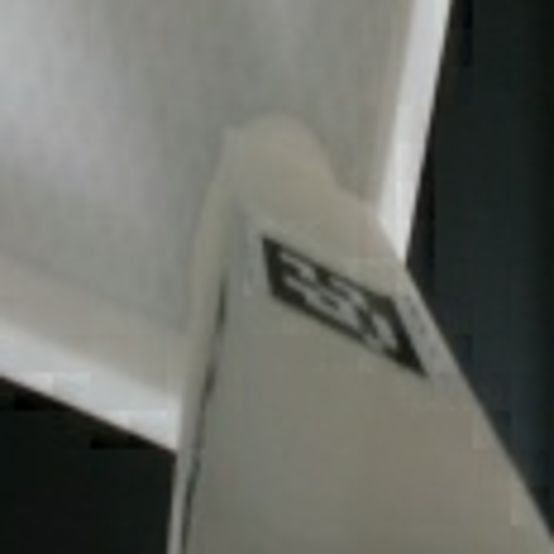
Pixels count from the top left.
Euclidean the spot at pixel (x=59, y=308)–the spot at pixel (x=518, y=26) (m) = 0.11
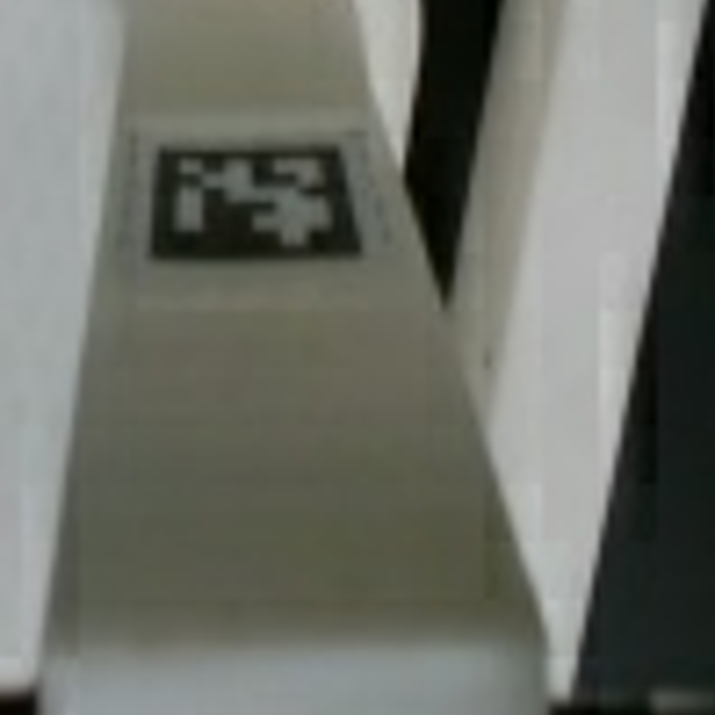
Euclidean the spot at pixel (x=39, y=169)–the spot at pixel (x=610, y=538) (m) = 0.11
